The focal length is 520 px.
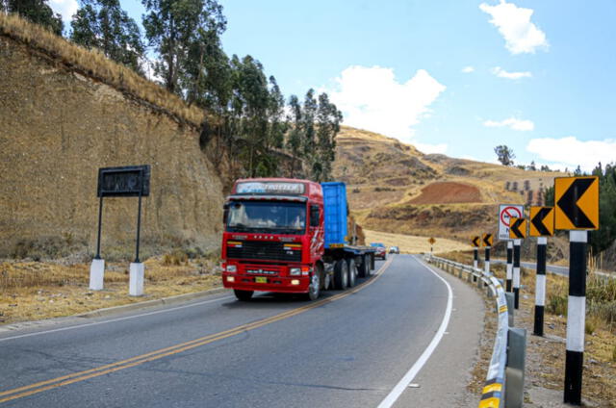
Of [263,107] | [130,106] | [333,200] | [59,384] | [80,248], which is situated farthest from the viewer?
[263,107]

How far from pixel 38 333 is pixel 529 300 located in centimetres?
1576

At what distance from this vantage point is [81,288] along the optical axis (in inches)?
646

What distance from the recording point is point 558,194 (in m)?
6.61

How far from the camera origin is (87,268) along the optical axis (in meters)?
21.1

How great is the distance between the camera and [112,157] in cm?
2852

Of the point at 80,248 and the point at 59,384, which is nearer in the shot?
the point at 59,384

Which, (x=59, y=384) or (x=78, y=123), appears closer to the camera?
(x=59, y=384)

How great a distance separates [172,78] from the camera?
128 feet

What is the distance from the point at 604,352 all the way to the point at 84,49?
2933 cm

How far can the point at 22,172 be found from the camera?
23.2 m

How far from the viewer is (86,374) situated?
691 cm

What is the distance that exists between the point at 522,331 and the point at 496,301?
32.3 ft

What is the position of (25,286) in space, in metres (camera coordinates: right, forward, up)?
(-8.51, 15.60, -2.48)

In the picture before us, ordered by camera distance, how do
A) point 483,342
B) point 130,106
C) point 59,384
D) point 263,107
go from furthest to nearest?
point 263,107
point 130,106
point 483,342
point 59,384

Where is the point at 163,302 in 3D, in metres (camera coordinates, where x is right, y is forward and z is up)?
(-4.18, 14.93, -2.84)

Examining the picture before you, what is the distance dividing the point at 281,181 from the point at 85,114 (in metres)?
16.6

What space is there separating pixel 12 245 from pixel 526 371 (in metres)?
20.7

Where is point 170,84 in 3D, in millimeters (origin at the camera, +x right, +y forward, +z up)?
(-10233, 38625, 8940)

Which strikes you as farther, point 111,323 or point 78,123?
point 78,123

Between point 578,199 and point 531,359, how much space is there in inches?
140

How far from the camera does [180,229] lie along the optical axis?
31891 mm

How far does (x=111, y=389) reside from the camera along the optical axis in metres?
6.27
